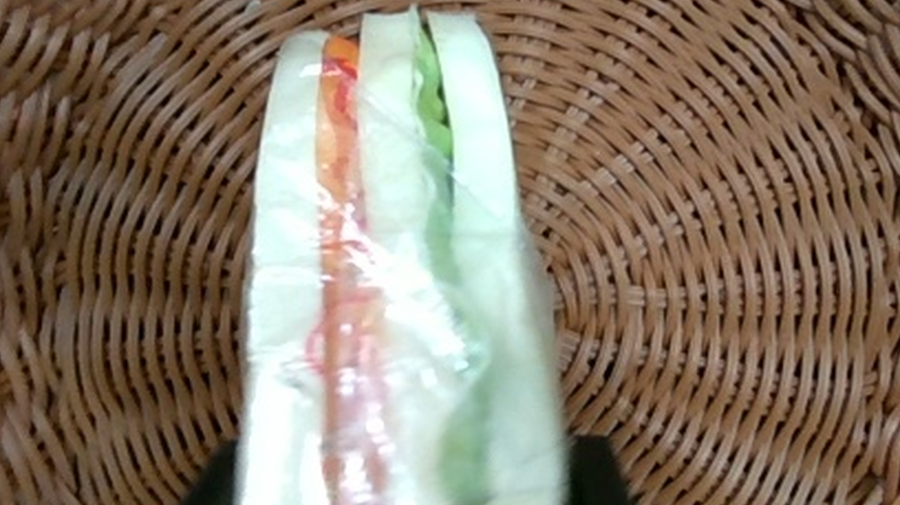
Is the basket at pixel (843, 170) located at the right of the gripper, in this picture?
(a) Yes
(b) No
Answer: a
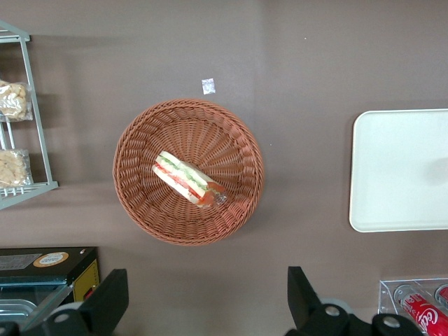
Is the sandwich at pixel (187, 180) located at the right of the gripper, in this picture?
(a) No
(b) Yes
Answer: a
